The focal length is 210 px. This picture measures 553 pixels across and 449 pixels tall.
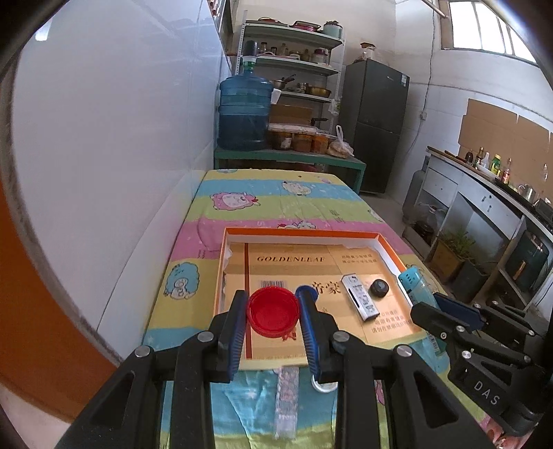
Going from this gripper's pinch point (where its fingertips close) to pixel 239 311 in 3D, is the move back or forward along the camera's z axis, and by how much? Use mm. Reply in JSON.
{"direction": "back", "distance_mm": 29}

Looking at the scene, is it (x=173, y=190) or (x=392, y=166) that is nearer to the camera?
(x=173, y=190)

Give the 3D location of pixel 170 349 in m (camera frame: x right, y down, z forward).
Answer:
(-0.044, 0.047, 0.075)

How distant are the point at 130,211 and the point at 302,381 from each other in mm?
268

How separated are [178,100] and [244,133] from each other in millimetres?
673

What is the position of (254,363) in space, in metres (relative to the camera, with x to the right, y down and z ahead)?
(-0.018, 0.116, 0.178)

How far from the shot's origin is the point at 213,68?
0.602m

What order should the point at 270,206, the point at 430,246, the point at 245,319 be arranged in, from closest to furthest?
the point at 245,319, the point at 270,206, the point at 430,246

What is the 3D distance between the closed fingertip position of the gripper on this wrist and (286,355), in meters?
0.125

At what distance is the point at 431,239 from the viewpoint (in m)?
1.271

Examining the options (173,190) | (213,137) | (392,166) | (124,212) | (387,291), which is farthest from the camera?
(392,166)

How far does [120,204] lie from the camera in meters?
0.180

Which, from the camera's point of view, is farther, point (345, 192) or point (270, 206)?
point (345, 192)

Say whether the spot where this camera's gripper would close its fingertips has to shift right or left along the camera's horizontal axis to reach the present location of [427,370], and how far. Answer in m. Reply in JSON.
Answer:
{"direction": "right", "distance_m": 0.056}

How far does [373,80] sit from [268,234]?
81.37 inches

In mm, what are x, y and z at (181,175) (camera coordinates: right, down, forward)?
(-199, -141, 415)

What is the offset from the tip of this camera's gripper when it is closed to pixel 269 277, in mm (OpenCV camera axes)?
(-6, 18, 172)

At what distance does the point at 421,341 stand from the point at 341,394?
0.907ft

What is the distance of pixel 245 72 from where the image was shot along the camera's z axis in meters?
0.772

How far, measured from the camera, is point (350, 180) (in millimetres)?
2031

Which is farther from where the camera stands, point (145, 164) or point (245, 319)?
point (145, 164)

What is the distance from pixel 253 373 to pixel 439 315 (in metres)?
0.182

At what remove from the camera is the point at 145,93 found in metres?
0.183

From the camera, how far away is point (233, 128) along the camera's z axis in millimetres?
922

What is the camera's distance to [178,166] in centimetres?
38.6

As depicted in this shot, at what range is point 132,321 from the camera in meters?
0.190

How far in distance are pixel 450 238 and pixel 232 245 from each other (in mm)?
1464
